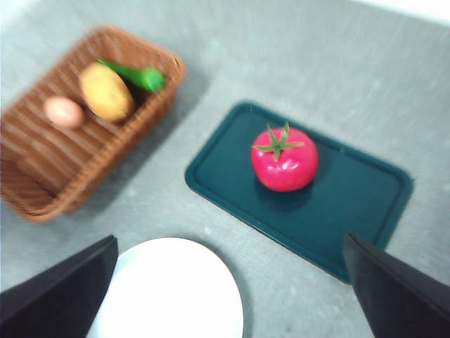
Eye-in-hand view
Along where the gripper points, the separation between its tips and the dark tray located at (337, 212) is 0.24m.
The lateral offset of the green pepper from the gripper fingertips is 0.12m left.
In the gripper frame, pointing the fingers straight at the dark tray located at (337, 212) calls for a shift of 0.13m right and 0.12m down.
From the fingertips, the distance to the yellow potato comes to 0.39m.
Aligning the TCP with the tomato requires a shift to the right.
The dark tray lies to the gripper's right.
